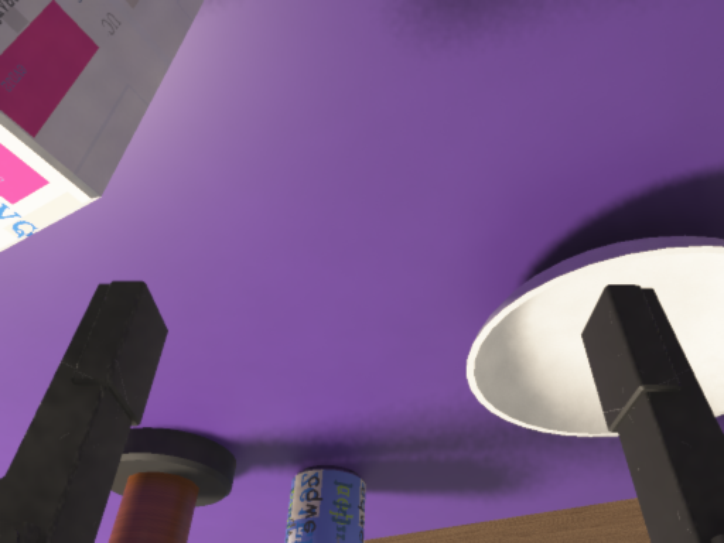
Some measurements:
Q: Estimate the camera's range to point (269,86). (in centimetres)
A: 17.3
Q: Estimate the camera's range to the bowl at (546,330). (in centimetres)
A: 25.5
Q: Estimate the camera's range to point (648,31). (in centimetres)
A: 15.6
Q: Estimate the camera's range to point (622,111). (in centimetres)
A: 17.4
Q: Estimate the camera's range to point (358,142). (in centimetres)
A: 18.7
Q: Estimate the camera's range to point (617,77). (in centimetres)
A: 16.6
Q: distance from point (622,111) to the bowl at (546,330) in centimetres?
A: 11.1
